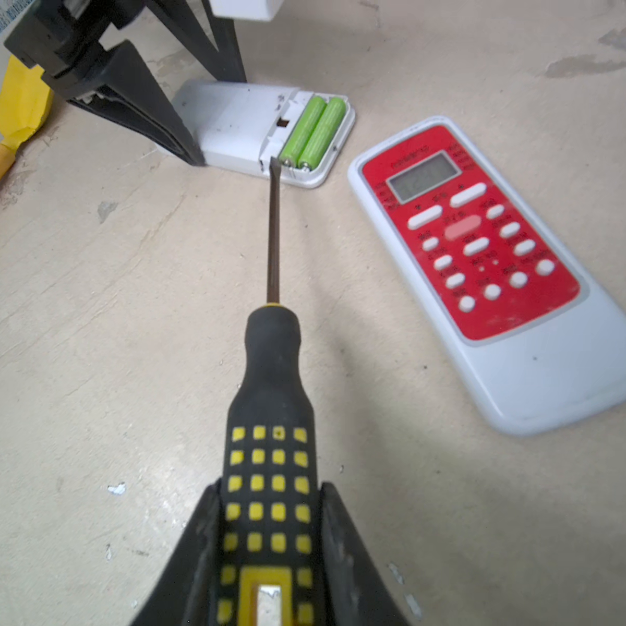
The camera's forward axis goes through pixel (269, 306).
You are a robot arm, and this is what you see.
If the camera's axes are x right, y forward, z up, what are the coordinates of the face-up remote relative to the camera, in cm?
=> (9.5, 11.9, -1.4)
